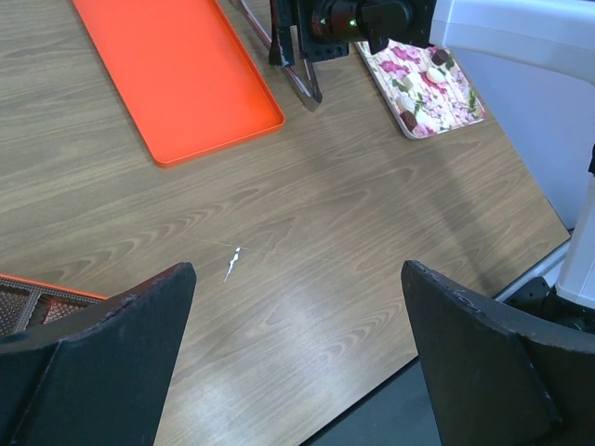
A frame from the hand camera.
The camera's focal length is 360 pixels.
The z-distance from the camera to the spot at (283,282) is 477mm.
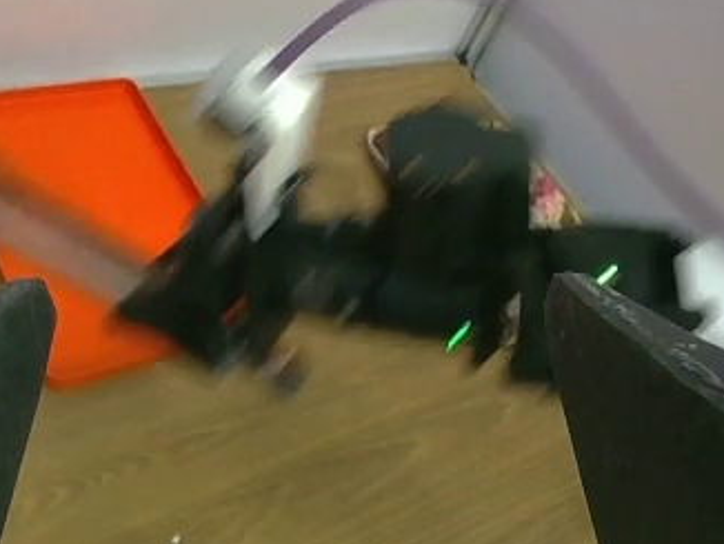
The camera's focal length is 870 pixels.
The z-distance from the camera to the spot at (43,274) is 708mm.
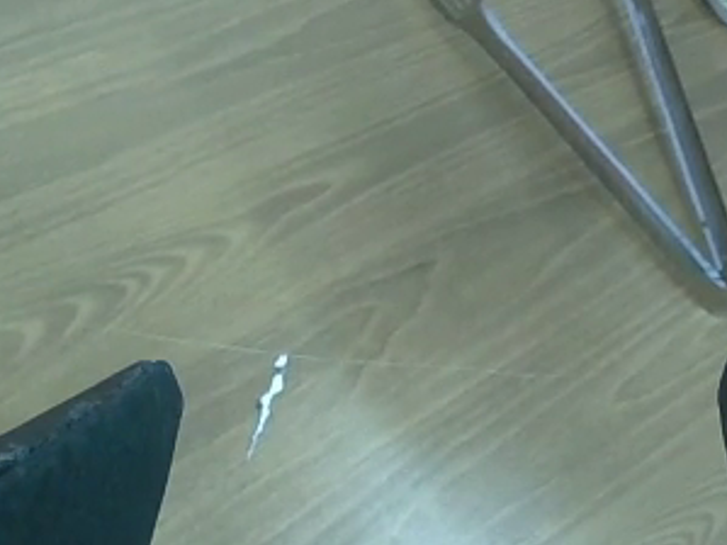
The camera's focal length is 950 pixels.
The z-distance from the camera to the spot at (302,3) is 498mm.
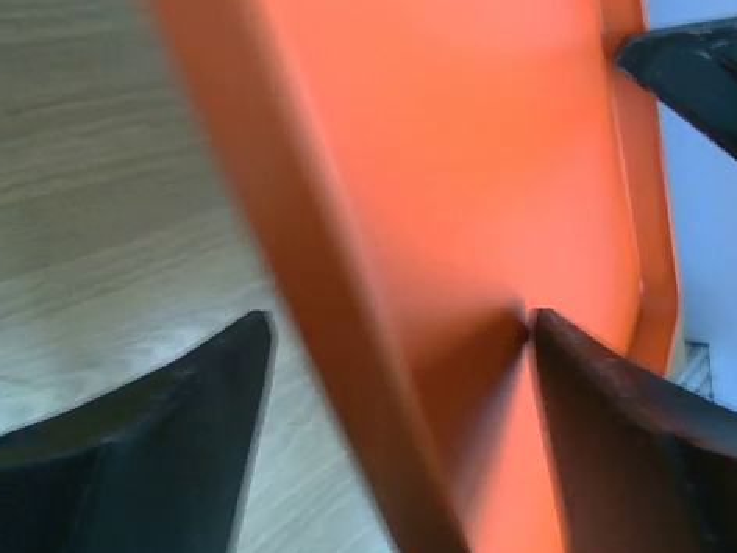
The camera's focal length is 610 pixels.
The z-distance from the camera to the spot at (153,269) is 313mm.
